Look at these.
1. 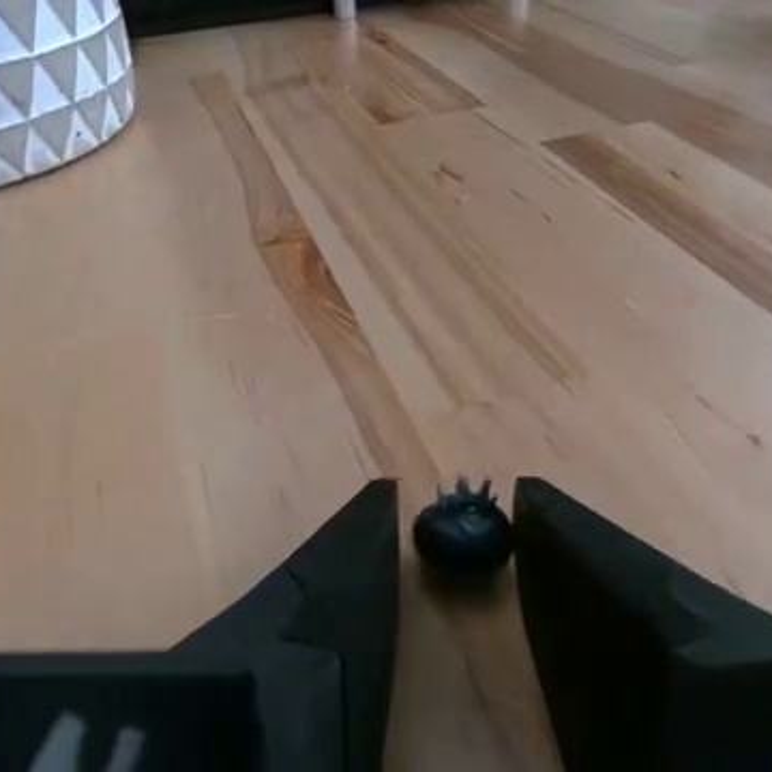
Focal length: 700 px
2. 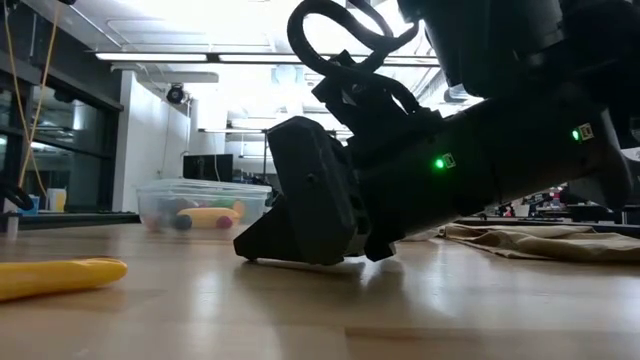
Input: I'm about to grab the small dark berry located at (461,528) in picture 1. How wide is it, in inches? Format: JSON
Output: {"result_in": 0.6}
